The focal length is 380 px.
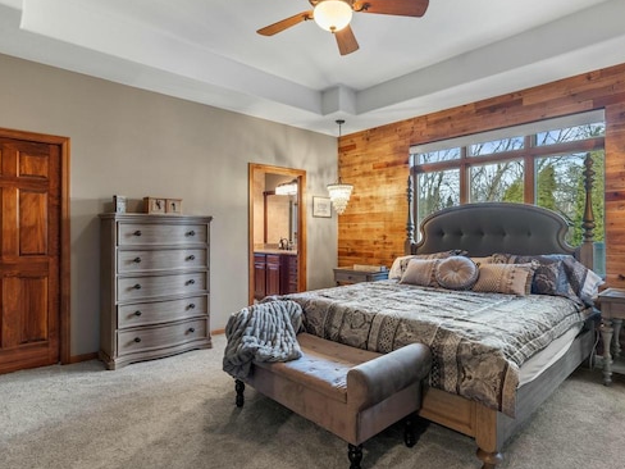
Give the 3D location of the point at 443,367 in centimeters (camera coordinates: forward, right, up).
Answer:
(211, 75, -75)

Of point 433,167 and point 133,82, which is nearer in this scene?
point 133,82

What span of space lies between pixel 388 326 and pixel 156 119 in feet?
11.2

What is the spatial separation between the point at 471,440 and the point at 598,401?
125cm

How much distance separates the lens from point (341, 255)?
6138 millimetres

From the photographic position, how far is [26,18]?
299 centimetres

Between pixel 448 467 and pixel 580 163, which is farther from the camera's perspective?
pixel 580 163

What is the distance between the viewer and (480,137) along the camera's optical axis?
4.42m

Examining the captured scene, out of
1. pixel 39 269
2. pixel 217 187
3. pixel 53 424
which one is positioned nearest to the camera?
pixel 53 424

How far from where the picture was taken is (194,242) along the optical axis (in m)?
4.06

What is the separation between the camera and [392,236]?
17.7 ft

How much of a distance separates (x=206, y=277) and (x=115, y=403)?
5.14 feet

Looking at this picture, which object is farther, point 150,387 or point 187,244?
point 187,244

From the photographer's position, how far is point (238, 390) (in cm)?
269

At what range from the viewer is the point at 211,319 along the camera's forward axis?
4.69 m

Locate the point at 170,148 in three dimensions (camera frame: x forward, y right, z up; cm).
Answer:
(437, -160, 98)

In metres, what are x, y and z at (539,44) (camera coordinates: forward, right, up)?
(3.39, 2.09, 1.74)

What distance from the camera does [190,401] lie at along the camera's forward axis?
2816 mm

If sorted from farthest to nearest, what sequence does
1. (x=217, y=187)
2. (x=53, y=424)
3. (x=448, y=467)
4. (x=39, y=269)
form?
(x=217, y=187) → (x=39, y=269) → (x=53, y=424) → (x=448, y=467)

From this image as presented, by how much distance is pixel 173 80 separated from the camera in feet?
12.8

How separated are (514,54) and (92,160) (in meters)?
4.25

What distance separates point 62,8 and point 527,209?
464cm

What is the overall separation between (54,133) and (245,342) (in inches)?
111
